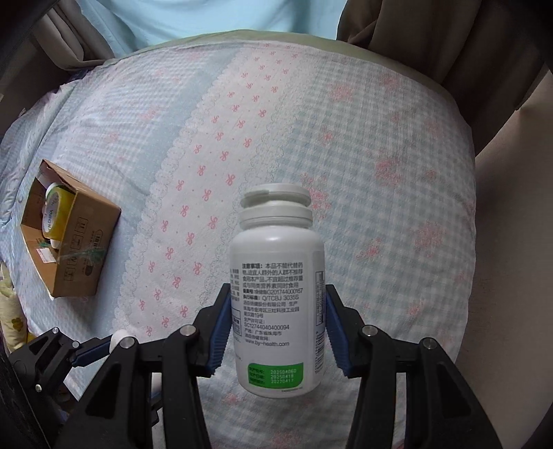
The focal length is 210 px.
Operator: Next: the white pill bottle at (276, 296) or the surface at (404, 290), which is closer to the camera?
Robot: The white pill bottle at (276, 296).
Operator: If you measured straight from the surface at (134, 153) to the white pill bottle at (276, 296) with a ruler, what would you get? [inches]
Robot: 14.9 inches.
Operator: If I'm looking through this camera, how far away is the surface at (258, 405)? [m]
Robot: 0.210 metres.
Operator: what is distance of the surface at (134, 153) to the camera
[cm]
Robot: 29.7 centimetres.
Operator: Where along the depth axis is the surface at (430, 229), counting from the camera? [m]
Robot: 0.235 metres.
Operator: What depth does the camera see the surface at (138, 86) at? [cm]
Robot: 34.5 centimetres.
